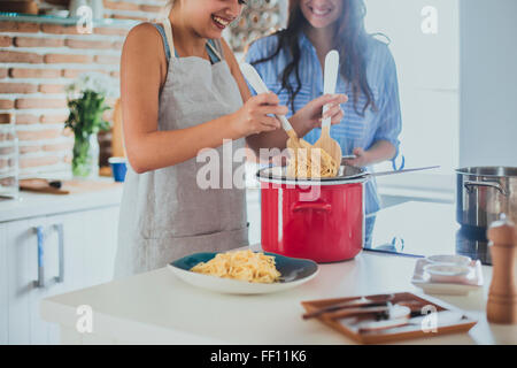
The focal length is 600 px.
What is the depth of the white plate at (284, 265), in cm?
106.3
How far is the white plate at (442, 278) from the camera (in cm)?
105.0
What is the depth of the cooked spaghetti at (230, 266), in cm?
108.0
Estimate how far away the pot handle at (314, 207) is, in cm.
120.9
